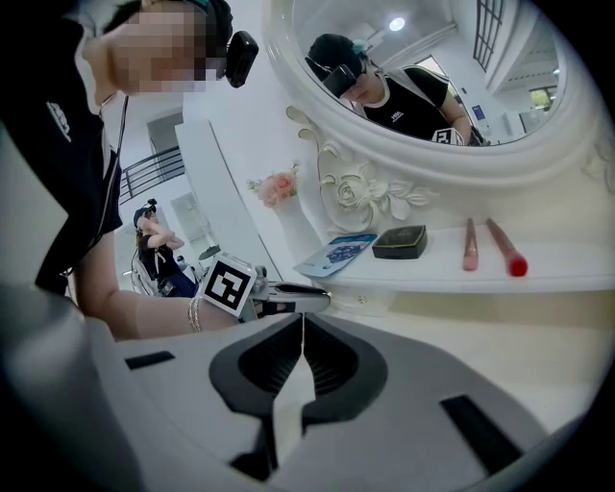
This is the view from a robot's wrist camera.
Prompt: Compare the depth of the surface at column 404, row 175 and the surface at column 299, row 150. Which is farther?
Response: the surface at column 299, row 150

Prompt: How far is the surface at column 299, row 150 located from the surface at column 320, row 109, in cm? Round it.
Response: 13 centimetres

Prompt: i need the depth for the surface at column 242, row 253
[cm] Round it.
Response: 90 centimetres

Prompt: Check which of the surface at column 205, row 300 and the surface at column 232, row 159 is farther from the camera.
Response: the surface at column 232, row 159

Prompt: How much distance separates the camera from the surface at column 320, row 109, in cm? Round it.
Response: 20 centimetres

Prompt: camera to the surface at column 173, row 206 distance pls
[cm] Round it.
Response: 236 centimetres

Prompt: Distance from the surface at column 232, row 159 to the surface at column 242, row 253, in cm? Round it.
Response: 59 centimetres

